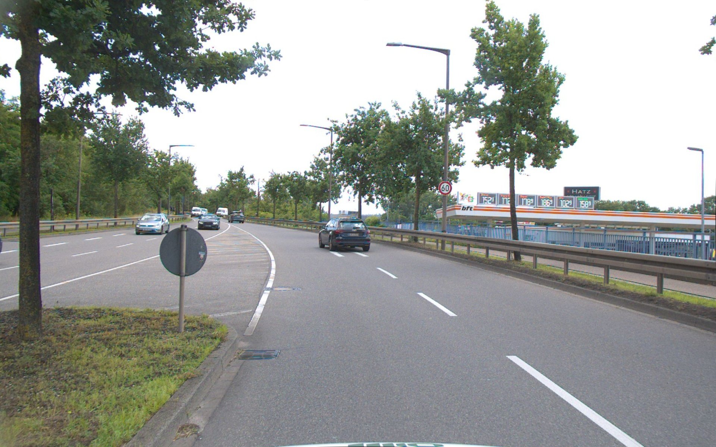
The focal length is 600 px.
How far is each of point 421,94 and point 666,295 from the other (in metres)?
20.5

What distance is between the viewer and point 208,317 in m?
8.84

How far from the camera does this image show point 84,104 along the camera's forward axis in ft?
24.8

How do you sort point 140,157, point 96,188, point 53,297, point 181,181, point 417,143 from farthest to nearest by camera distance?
1. point 181,181
2. point 96,188
3. point 140,157
4. point 417,143
5. point 53,297

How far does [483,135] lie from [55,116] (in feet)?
47.0

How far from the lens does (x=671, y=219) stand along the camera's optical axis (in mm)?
51663

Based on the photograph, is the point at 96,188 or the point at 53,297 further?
the point at 96,188

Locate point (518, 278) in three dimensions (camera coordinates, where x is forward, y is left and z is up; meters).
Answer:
(15.77, -4.06, -1.47)

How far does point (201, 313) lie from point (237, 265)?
946 cm

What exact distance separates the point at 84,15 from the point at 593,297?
1025 cm

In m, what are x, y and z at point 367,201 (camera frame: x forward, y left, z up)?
(46.84, -0.27, 1.35)

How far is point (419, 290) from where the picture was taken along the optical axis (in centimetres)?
1343

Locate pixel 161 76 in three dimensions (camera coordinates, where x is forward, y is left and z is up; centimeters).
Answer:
(769, 258, 175)

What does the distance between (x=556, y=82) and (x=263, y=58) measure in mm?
14214

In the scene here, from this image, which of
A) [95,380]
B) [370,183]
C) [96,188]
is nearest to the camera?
[95,380]

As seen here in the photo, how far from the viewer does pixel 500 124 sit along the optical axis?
60.7 ft

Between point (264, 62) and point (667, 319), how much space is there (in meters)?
7.21

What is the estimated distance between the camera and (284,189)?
66.5 metres

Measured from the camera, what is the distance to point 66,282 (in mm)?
14983

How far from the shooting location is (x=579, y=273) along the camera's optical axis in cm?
1599

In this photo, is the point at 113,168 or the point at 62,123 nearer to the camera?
the point at 62,123

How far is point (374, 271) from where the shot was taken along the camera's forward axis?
706 inches

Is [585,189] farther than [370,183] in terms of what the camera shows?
Yes
